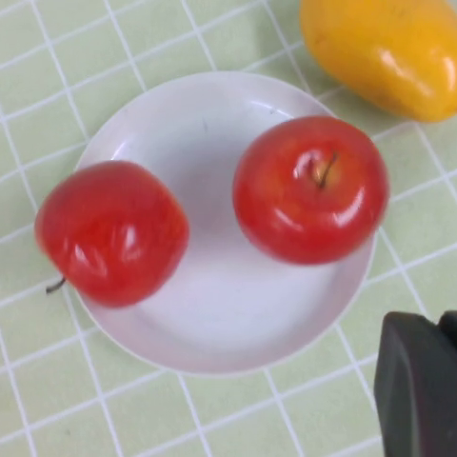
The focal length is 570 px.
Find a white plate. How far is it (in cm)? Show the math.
Location: (235, 309)
Edges: (163, 84), (260, 366)
Span in pixels = √((260 - 163)² + (366 - 84)²) = 298 px
Actual span ≈ 19.1 cm
Distance = focal length × actual span / span in pixels = 570 × 19.1 / 298 = 36.5 cm
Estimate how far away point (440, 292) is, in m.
0.333
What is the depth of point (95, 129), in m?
0.395
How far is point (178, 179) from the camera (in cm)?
37.4
